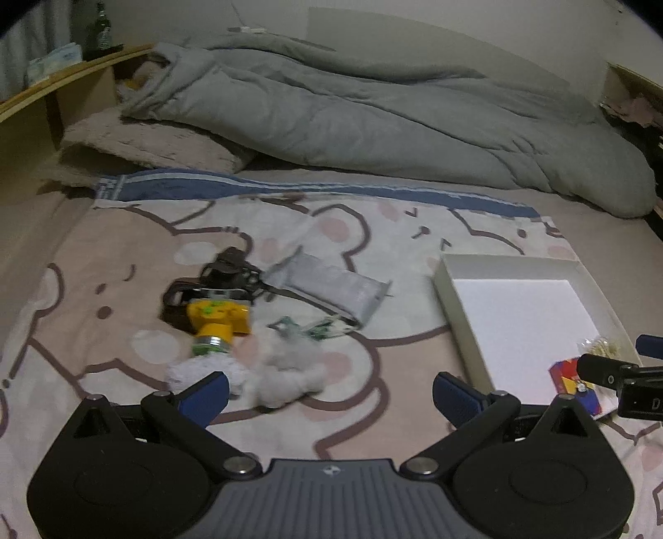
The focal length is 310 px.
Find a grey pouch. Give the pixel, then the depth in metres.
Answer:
[336, 285], 0.391 metres

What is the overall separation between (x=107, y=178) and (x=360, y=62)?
745 millimetres

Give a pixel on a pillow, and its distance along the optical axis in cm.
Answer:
(153,149), 47.8 cm

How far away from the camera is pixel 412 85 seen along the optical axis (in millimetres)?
771

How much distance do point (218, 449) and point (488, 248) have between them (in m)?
0.542

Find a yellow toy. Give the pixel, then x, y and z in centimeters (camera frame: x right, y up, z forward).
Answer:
(217,316), at (-12.2, -1.5, 32.0)

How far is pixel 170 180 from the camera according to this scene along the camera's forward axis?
1.636ft

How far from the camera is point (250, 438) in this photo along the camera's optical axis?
0.272 m

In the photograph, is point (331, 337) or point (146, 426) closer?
point (146, 426)

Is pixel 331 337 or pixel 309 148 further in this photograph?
pixel 309 148

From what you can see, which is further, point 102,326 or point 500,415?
point 102,326

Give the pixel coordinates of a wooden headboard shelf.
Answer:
(50, 83)

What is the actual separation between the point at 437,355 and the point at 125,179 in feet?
2.096

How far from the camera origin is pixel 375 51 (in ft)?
2.703

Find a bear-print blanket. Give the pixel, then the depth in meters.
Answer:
(124, 257), 0.402 meters

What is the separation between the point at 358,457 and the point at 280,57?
0.879m

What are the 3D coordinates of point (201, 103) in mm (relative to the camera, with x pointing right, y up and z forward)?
(-255, 395, 481)

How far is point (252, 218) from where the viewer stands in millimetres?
478

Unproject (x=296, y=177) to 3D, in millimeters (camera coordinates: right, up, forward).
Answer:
(-74, 269, 628)

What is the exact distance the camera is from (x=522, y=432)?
0.082 meters

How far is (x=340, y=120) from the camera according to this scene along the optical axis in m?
0.609

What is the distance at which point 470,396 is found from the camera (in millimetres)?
105
